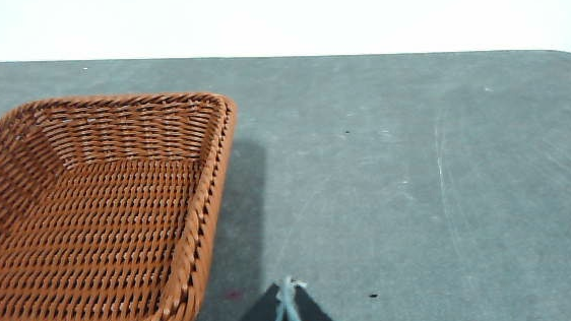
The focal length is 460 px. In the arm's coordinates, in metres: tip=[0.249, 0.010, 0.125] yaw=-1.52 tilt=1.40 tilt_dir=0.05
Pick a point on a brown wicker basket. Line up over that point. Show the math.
Brown wicker basket: pixel (91, 193)
Going straight down, the gripper lands: below the image
Offset right in the image ≈ -0.157 m
Offset up in the image ≈ 0.216 m
Image right, in the arm's axes = (cos(yaw), sin(yaw)) = (cos(-1.52), sin(-1.52)) = (0.051, -0.999)
Image up, in the arm's axes = (-sin(yaw), cos(yaw)) = (0.999, 0.051)
Move = offset right * image right + offset up * image up = -0.157 * (0.051, -0.999) + 0.216 * (0.999, 0.051) = (0.208, 0.168) m
Target = tip + move = (0.249, 0.010) + (0.208, 0.168) = (0.457, 0.178) m
Length of the move = sqrt(0.208^2 + 0.168^2) = 0.267 m
Lined up to begin with (within 0.02 m)? 0.267 >= 0.02, so no
